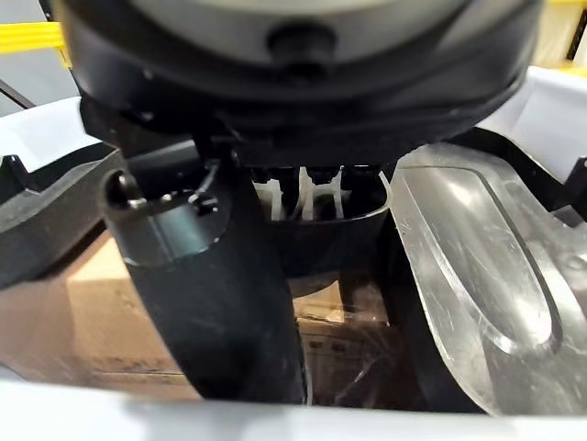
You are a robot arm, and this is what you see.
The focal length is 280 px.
Tell me if pixel (16, 222) is beyond 8cm from the camera. Reply YES or NO.
YES.

What's the depth of pixel (39, 310) in this frame?
14.8cm.

Compare the depth of pixel (556, 244) and pixel (124, 170). Which is farther?
Pixel (556, 244).

Please tell me the depth of pixel (229, 231) as seen from the camera.
6.0cm.

